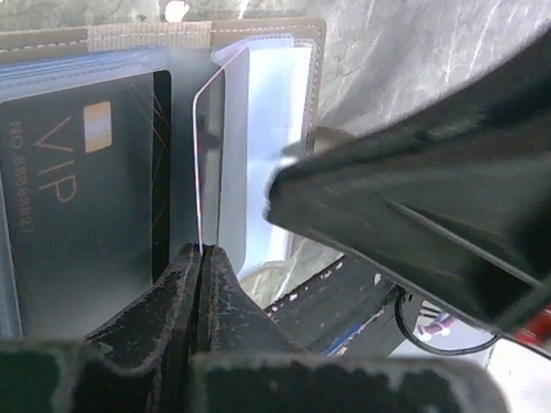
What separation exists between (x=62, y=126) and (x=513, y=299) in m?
0.137

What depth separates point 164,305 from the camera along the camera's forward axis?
9.6 cm

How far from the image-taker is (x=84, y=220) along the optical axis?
0.117 meters

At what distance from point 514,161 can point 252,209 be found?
8.8 cm

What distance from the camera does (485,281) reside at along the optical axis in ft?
0.541

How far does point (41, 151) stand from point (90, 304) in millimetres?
45

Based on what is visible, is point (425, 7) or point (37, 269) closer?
point (37, 269)

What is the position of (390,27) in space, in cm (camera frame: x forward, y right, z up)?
(23.7, 5.3, 8.3)

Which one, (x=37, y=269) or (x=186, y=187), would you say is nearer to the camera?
(x=37, y=269)

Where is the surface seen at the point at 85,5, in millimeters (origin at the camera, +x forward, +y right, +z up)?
(120, -47, 50)

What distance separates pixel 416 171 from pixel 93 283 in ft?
0.299

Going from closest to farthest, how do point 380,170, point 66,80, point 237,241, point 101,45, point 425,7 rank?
point 66,80
point 101,45
point 380,170
point 237,241
point 425,7

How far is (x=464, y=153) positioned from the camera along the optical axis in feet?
0.457

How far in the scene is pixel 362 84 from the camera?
234 millimetres

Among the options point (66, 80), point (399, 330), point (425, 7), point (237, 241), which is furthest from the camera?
point (399, 330)

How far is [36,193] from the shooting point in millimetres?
103

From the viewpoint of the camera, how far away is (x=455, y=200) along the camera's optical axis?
148 mm

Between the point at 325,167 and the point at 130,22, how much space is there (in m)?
0.070

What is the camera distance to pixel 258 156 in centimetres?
18.2

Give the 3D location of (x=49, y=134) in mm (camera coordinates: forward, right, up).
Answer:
(102, -47, 15)

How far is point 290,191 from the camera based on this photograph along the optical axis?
0.505ft

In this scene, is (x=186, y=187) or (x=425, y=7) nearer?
(x=186, y=187)

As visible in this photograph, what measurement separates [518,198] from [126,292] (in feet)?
0.366
